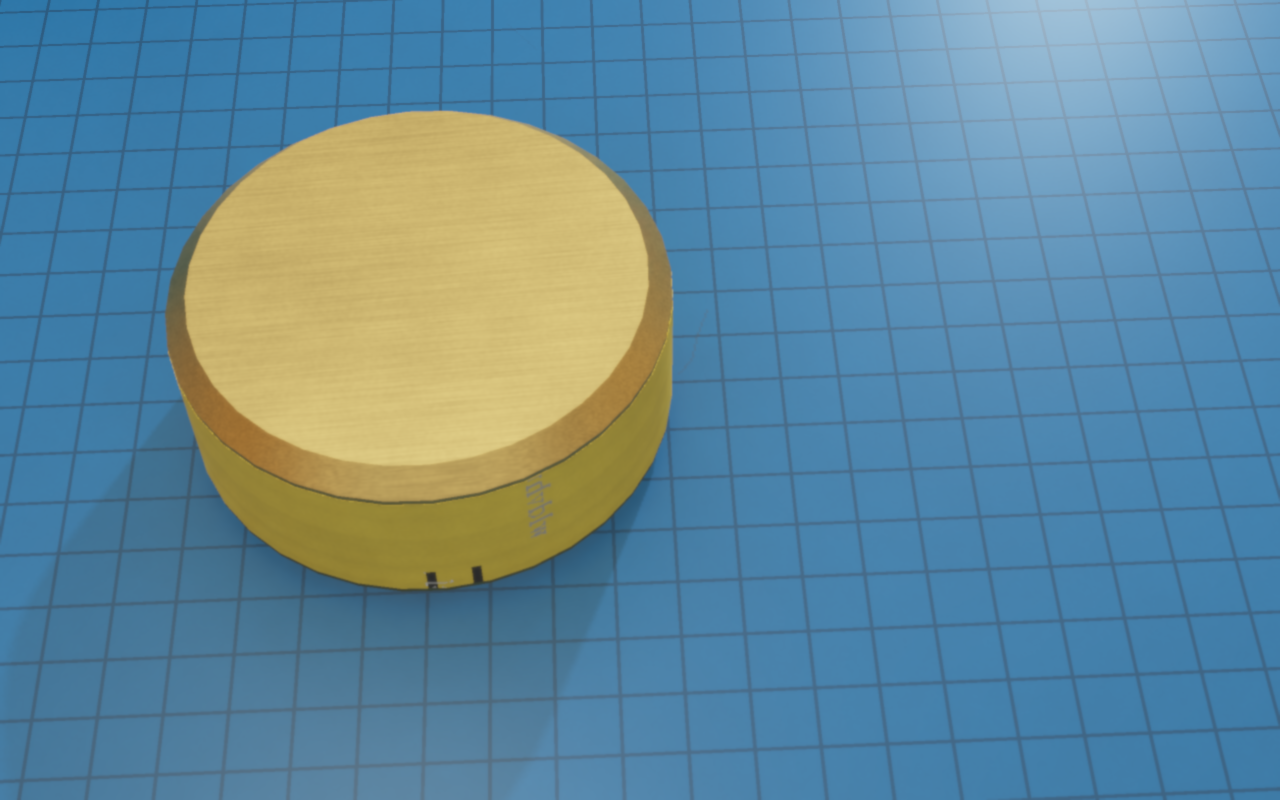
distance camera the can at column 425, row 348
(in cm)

Roughly 31.0 cm.

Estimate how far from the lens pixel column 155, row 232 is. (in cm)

Roughly 37.2 cm.

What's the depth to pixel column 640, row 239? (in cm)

Roughly 32.4 cm.

